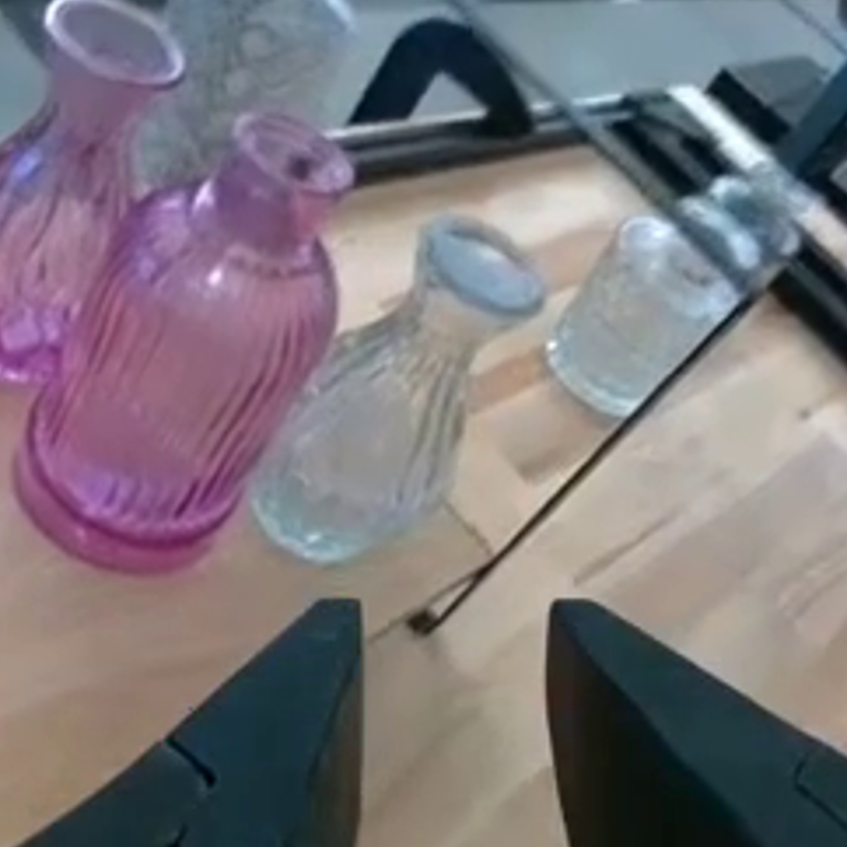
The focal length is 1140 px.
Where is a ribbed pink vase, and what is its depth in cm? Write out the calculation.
Location: (208, 309)
Endpoints: (93, 291), (296, 393)
Size in pixels = sqrt((296 - 93)^2 + (393 - 291)^2) = 227 px
Physical size: about 5.9 cm
Distance from the camera = focal length * physical size / size in pixels = 1140 * 5.9 / 227 = 29.6 cm
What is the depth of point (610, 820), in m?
0.09
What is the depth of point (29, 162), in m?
0.30
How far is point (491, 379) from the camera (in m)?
0.54
